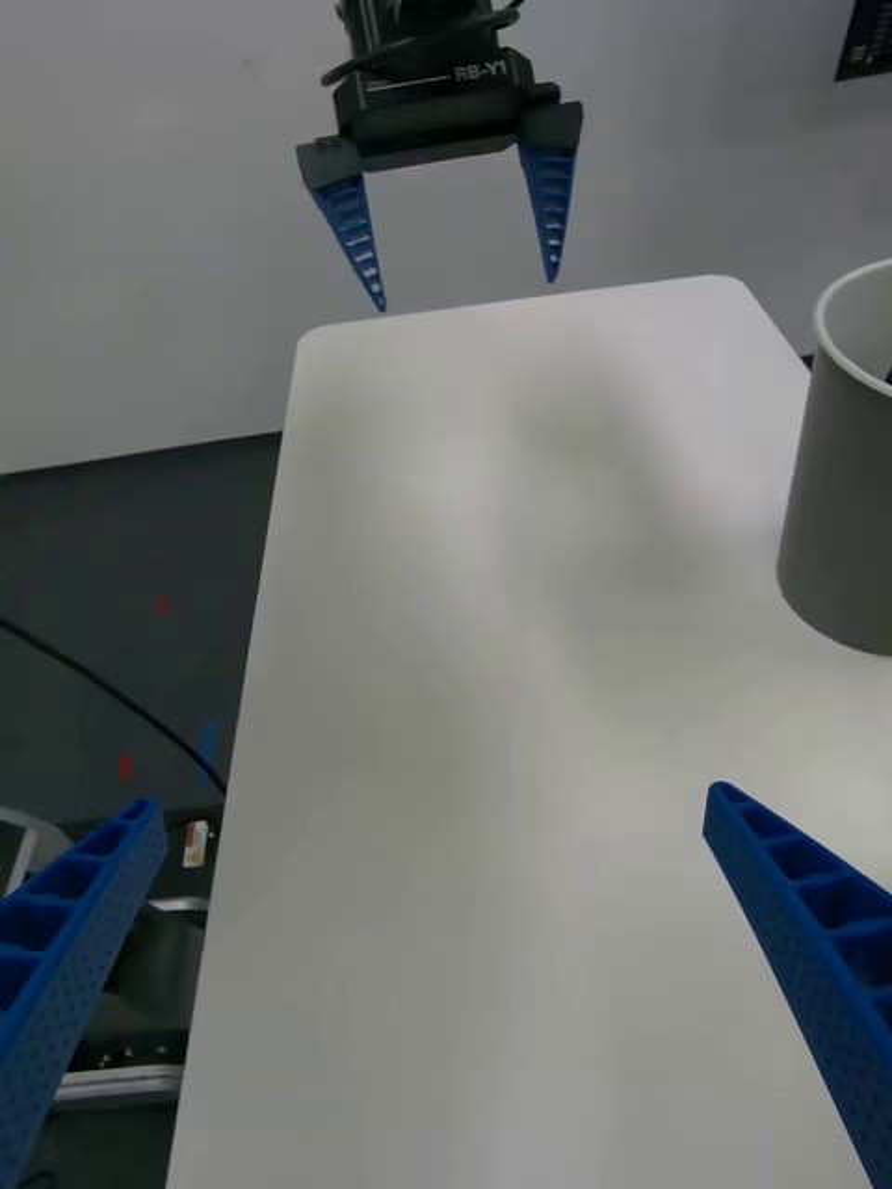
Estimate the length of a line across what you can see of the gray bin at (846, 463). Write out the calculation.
Actual size ≈ 26.0 cm
Opposite edges: (834, 285), (834, 638)
Size in pixels = 638 - 285 = 353 px
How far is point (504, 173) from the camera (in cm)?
164.2
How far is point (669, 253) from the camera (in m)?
1.81
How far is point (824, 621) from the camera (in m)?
0.57
